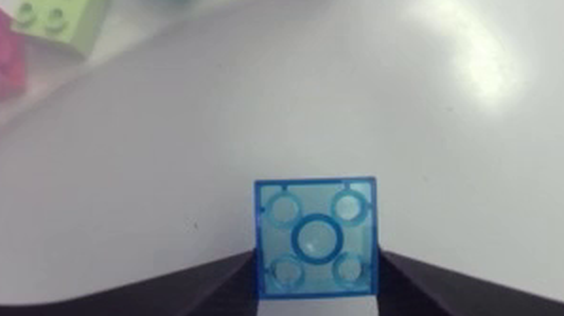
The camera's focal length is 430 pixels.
please estimate depth for the blue brick at pixel (318, 239)
~4.1 inches
Do you know how wide the blue brick at pixel (318, 239) is?
~1.2 inches
